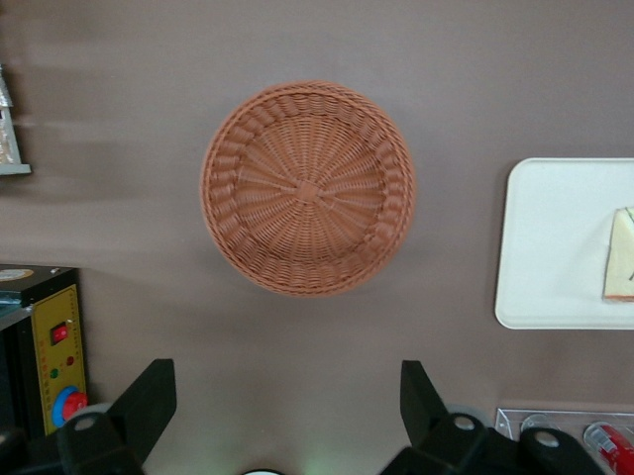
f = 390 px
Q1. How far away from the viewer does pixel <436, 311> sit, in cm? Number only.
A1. 61.1

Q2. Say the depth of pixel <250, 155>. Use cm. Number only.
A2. 55.7

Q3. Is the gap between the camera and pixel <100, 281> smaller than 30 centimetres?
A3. No.

